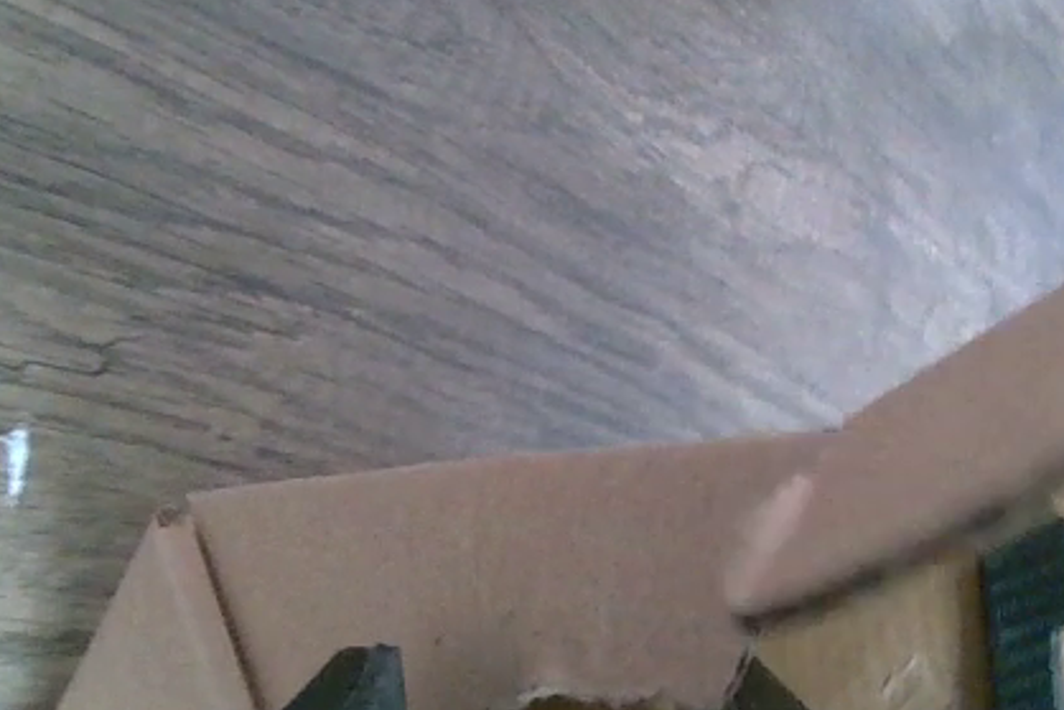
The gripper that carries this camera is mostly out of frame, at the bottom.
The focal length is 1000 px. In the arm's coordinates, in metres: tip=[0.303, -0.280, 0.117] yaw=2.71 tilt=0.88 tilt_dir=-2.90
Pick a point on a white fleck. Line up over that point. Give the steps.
White fleck: pixel (14, 444)
Going straight down, the gripper lands at: (114, 572)
Gap right in the picture ≈ -0.016 m
Gap up in the picture ≈ 0.023 m
Picture right, in the arm's axes = (cos(yaw), sin(yaw)) = (cos(2.71), sin(2.71)) = (-0.908, 0.418)
Picture up, in the arm's axes = (-sin(yaw), cos(yaw)) = (-0.418, -0.908)
Move = gap right × picture right + gap up × picture up = -0.016 × (-0.908, 0.418) + 0.023 × (-0.418, -0.908) = (0.005, -0.028) m
New position = tip + move = (0.303, -0.280) + (0.005, -0.028) = (0.308, -0.308) m
Distance to move = √(0.005² + (-0.028)²) = 0.028 m
Already lined up (within 0.02 m)? 0.028 ≥ 0.02, so no
